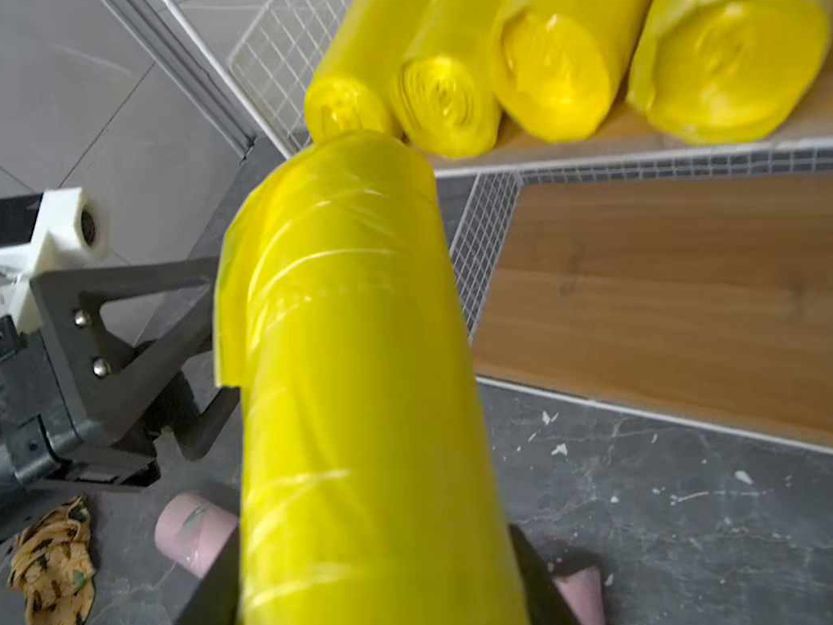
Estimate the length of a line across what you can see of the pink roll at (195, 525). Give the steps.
True size ≈ 5.8 cm
Opposite edges: (172, 560), (210, 503)
Size in pixels = sqrt((210 - 172)^2 + (560 - 503)^2) = 69 px
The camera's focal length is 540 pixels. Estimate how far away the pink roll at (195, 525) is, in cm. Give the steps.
Depth = focal length * true size / size in pixels = 540 * 5.8 / 69 = 45.4 cm
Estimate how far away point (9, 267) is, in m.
0.254
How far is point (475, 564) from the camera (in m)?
0.071
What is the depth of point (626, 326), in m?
0.404
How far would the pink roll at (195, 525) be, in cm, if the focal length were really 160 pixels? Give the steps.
Depth = focal length * true size / size in pixels = 160 * 5.8 / 69 = 13.4 cm
